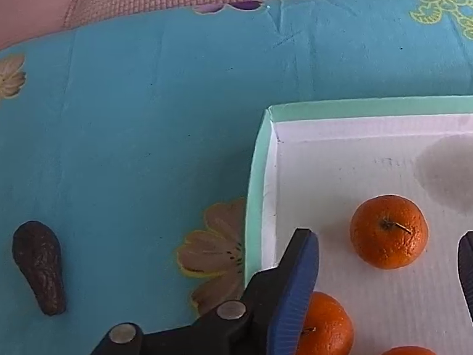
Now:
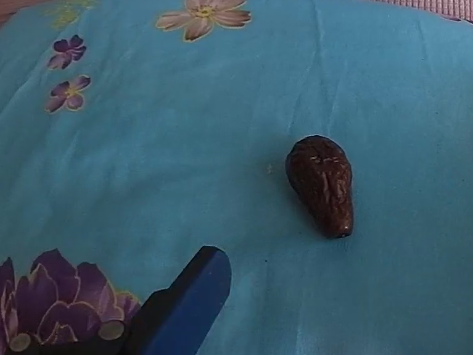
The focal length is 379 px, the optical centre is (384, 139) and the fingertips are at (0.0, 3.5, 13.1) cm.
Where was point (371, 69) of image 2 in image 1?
[100, 114]
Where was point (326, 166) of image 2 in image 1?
[28, 256]
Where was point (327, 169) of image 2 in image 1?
[28, 259]
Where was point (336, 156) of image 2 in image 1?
[37, 242]
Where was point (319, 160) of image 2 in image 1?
[23, 251]
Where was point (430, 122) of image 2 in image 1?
[139, 169]
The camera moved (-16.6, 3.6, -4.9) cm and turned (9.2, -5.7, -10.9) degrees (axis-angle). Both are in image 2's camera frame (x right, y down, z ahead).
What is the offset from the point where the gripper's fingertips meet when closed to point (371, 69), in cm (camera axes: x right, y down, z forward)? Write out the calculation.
In image 1: (100, 114)
Lens distortion: too large to triangulate
Depth by eye: about 28.3 cm
Right of the camera = (x - centre x) * depth / focal length = (371 - 384) * 28.3 / 379 = -1.0 cm
Down from the camera = (y - centre y) * depth / focal length = (69 - 139) * 28.3 / 379 = -5.2 cm
Offset = (right, down, depth) - fingertips = (-1.0, -5.2, 28.3) - (0.0, 3.5, 13.1) = (-1.0, -8.7, 15.2) cm
Between the fingers? no
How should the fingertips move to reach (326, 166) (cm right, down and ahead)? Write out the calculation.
In image 1: (28, 256)
Lens distortion: too large to triangulate
Depth by eye: about 19.2 cm
Right of the camera = (x - centre x) * depth / focal length = (326 - 384) * 19.2 / 379 = -2.9 cm
Down from the camera = (y - centre y) * depth / focal length = (166 - 139) * 19.2 / 379 = 1.4 cm
Offset = (right, down, depth) - fingertips = (-2.9, 1.4, 19.2) - (0.0, 3.5, 13.1) = (-2.9, -2.1, 6.1) cm
Between the fingers? no
